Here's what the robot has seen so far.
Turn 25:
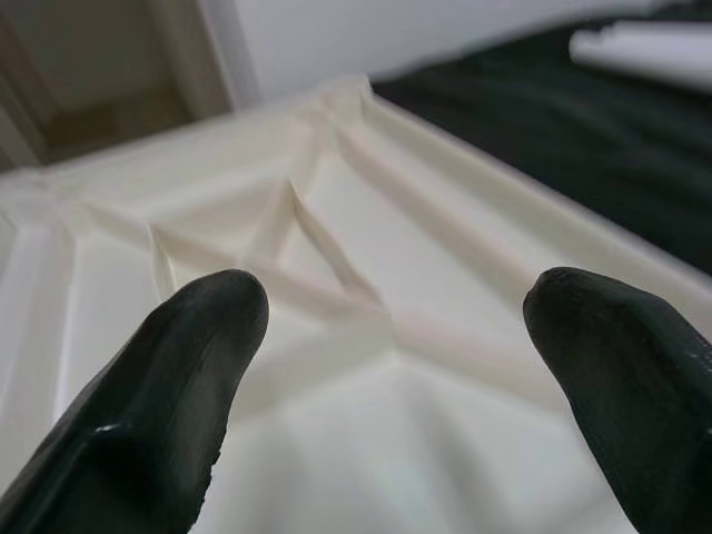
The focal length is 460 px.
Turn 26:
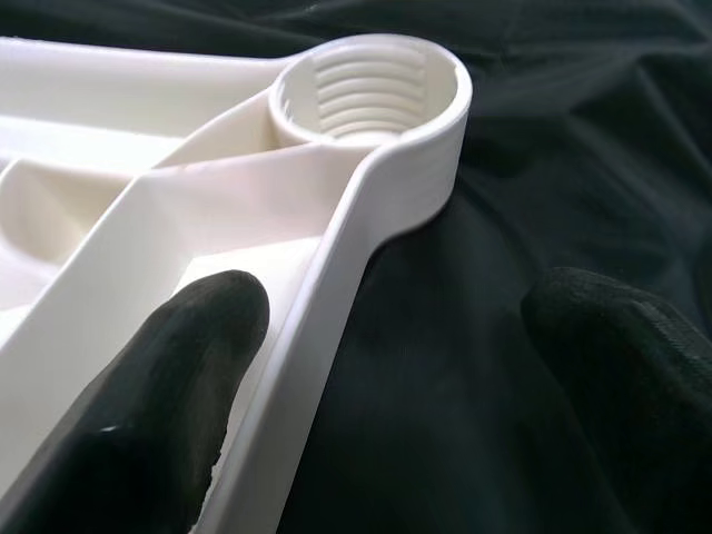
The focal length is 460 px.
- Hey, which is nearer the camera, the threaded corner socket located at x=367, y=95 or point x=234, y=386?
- Point x=234, y=386.
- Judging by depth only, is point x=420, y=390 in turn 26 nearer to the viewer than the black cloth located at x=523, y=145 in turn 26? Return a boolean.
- True
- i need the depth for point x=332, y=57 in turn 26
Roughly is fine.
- 14cm.
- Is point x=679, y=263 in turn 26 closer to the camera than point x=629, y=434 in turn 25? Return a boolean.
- False
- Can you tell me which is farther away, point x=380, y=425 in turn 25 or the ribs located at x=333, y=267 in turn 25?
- The ribs located at x=333, y=267 in turn 25.
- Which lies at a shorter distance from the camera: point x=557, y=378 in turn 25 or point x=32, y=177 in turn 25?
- Point x=557, y=378 in turn 25.
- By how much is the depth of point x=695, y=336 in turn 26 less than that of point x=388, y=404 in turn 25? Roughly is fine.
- 13cm.
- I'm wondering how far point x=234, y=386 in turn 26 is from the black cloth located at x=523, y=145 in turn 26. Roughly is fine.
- 12cm.
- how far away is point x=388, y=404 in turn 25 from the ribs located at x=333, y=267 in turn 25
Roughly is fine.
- 10cm.
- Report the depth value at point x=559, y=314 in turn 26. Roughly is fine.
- 9cm.
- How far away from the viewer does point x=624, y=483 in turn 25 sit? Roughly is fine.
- 7cm.
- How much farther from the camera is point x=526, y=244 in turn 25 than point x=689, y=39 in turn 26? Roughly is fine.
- 8cm.
